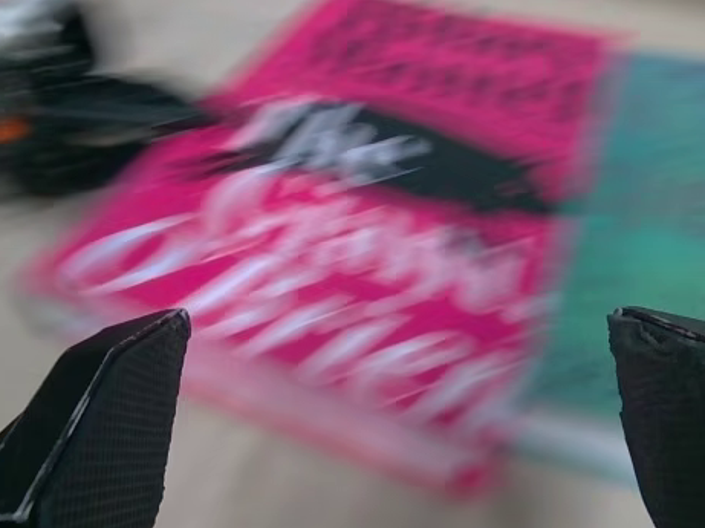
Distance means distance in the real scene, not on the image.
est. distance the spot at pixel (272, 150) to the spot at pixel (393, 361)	4 inches
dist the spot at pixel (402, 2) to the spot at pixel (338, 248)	8 inches
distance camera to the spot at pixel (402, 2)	13 inches
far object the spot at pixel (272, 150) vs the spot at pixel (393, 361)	the spot at pixel (272, 150)
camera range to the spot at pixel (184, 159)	9 inches
